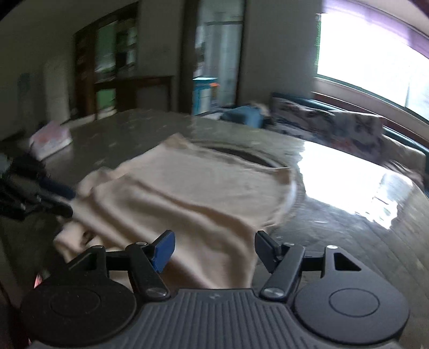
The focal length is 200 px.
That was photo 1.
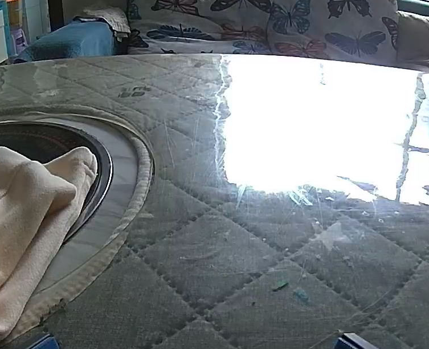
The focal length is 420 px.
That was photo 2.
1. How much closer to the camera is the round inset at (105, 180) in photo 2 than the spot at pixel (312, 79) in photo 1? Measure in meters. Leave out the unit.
1.373
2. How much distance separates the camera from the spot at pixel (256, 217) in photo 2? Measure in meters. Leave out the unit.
0.241
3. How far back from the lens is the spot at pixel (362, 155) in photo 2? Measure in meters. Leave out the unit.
0.316
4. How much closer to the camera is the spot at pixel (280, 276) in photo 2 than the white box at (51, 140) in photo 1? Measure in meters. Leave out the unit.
0.185
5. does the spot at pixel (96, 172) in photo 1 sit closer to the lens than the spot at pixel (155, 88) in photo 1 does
yes
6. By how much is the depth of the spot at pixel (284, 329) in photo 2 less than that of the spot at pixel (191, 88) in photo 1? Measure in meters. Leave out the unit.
2.326
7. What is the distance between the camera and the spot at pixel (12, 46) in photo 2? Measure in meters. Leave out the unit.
3.395
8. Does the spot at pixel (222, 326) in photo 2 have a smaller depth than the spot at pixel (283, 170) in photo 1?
yes
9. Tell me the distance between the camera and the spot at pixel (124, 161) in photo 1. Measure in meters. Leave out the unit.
0.378
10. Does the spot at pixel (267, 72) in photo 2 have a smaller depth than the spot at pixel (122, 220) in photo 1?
no
